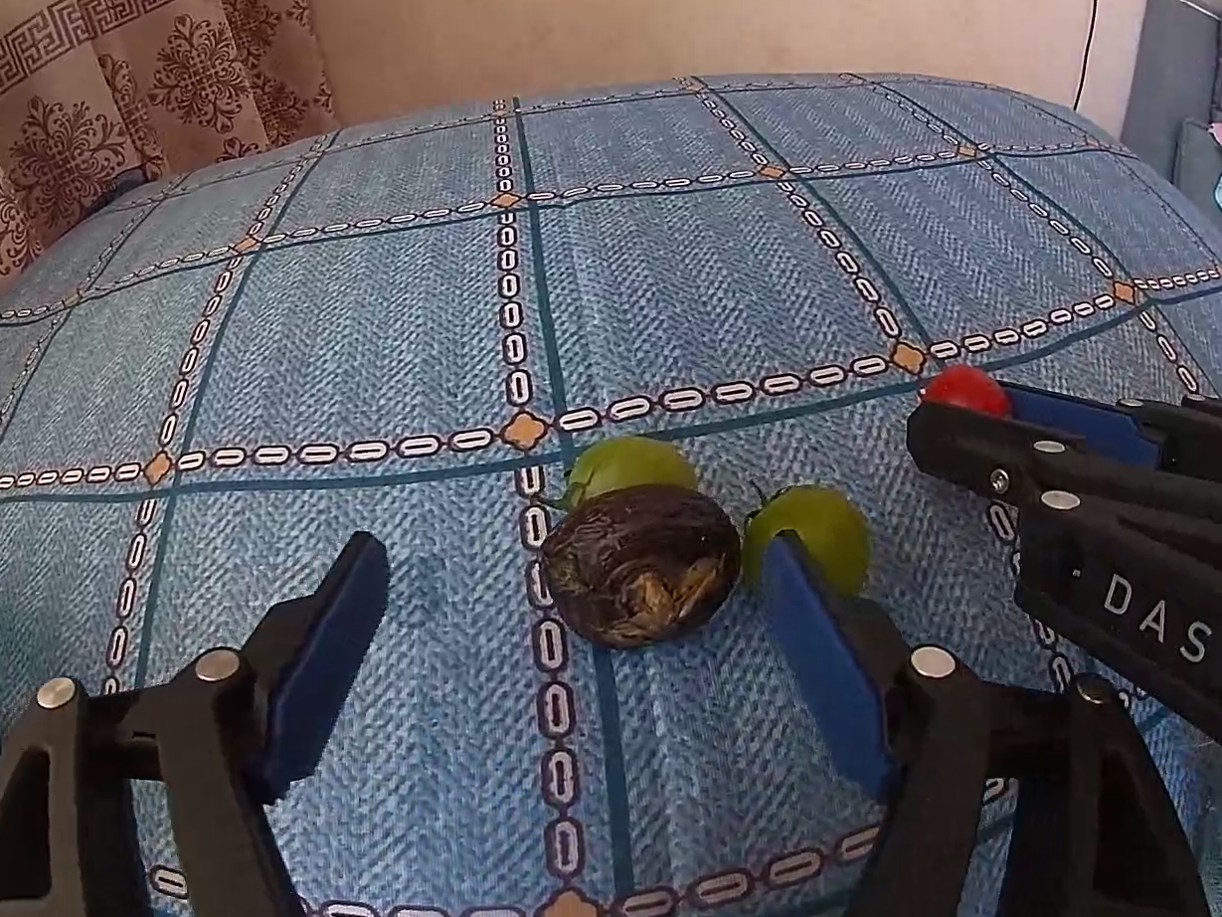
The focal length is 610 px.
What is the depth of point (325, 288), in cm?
22.8
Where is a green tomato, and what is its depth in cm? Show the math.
Pixel: (623, 460)
Opposite edges: (568, 477), (684, 458)
Apparent size = √((684 - 568)² + (477 - 458)²) = 118 px
True size ≈ 2.7 cm
Distance = focal length × true size / apparent size = 610 × 2.7 / 118 = 14.0 cm
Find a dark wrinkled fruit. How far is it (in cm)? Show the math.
Pixel: (639, 564)
Opposite edges: (546, 586), (740, 542)
Apparent size = √((740 - 546)² + (586 - 542)²) = 199 px
True size ≈ 4.0 cm
Distance = focal length × true size / apparent size = 610 × 4.0 / 199 = 12.3 cm
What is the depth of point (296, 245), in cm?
25.4
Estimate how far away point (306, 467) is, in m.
0.17
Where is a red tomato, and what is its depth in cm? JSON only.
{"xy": [960, 384], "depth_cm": 13.5}
